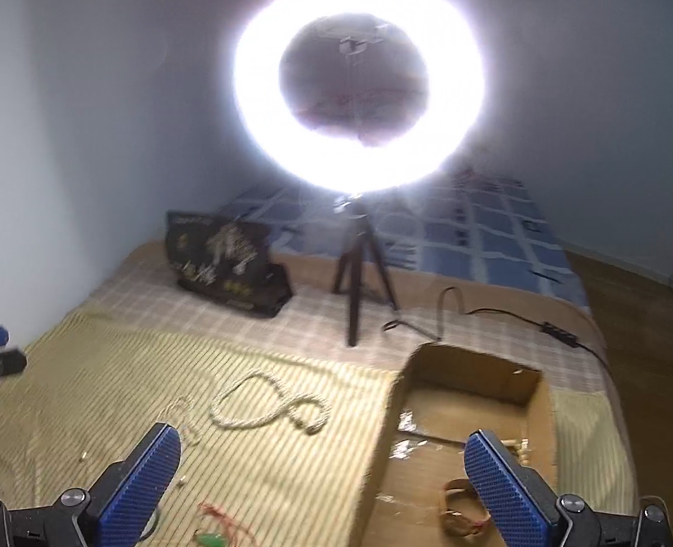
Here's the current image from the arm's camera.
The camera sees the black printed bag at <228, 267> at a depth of 52.2 centimetres.
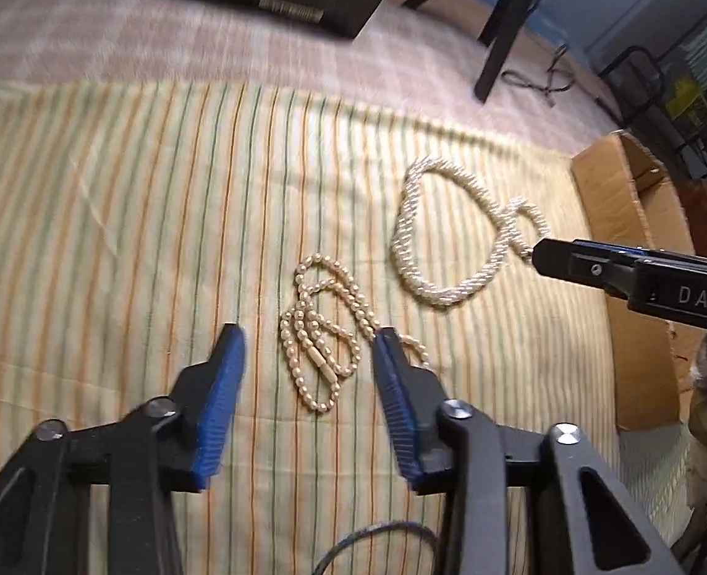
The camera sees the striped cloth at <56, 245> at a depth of 12.6 centimetres.
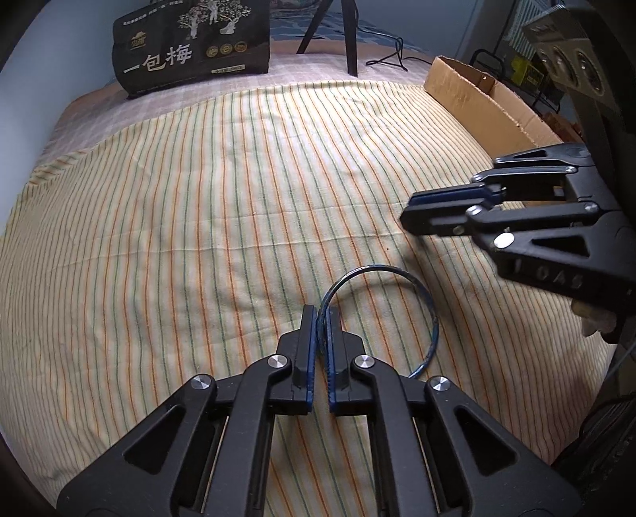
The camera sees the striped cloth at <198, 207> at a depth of 15.0 centimetres.
